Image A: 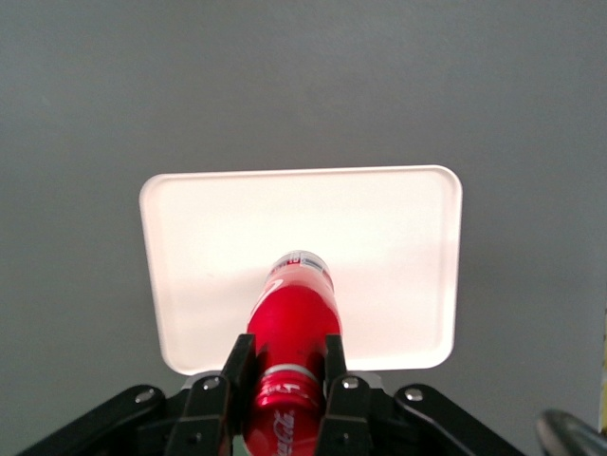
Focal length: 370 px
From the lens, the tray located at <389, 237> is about 44.2 cm away.
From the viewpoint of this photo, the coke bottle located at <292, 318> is 16.6 cm away.
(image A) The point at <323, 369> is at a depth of 14.4 cm.
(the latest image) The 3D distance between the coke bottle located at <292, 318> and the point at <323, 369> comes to 2.9 cm.
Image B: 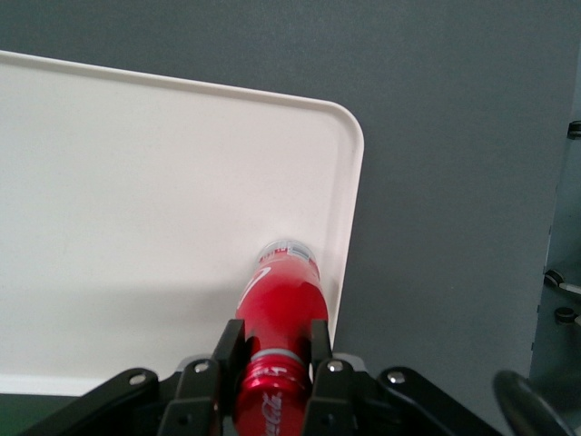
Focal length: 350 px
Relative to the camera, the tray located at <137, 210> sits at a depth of 27.2 cm.
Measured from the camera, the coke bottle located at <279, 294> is 17.6 cm away.
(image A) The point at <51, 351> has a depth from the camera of 47.0 cm.
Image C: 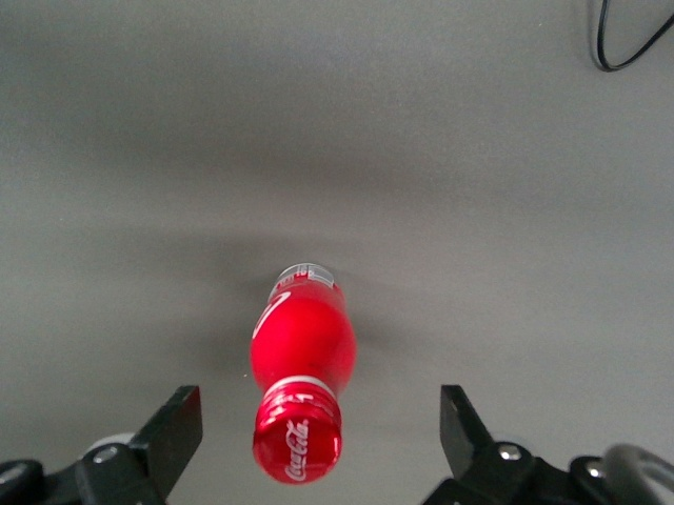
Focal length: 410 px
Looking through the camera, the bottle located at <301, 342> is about 17.2 cm away.
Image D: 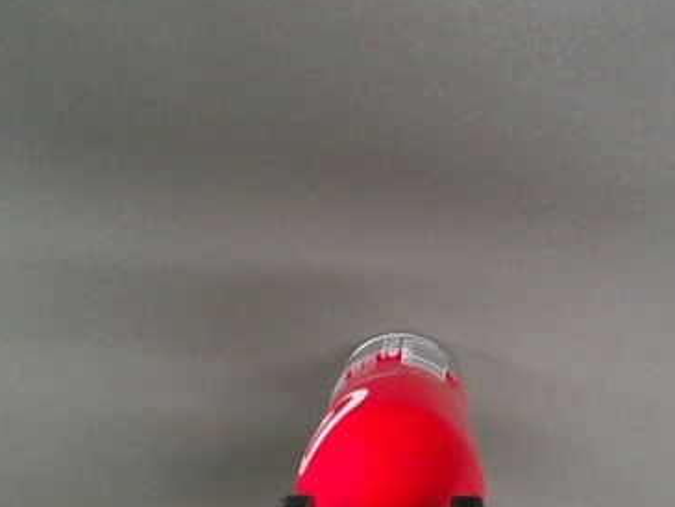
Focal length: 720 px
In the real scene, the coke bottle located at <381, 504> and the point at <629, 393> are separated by 18.1 cm, point to point.
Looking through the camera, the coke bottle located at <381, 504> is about 14.4 cm away.
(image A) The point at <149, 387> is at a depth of 10.8 cm.
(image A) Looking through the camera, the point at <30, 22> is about 38.6 cm away.
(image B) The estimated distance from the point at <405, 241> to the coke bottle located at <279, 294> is 16.5 cm.
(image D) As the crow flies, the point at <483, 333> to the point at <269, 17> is 15.0 cm.
